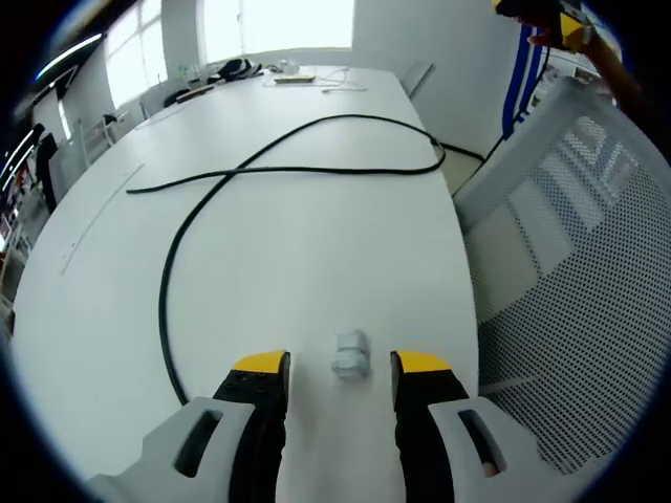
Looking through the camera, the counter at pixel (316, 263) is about 181 mm away.
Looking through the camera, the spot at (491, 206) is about 199 mm away.
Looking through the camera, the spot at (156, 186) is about 249 mm away.
